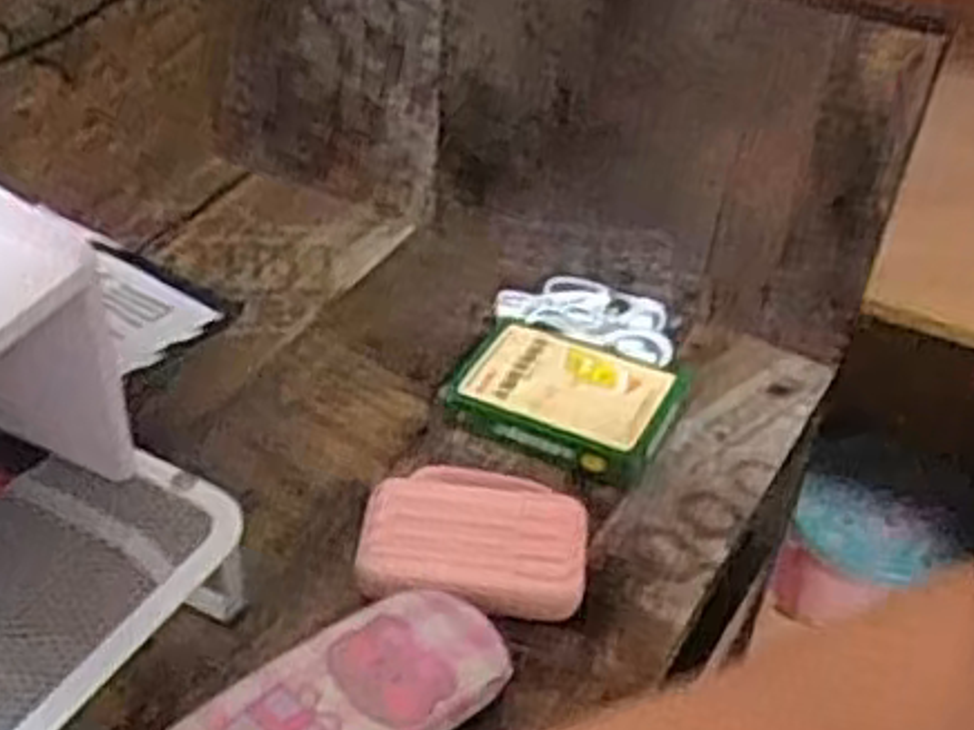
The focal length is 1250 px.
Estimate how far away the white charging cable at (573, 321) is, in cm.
70.6
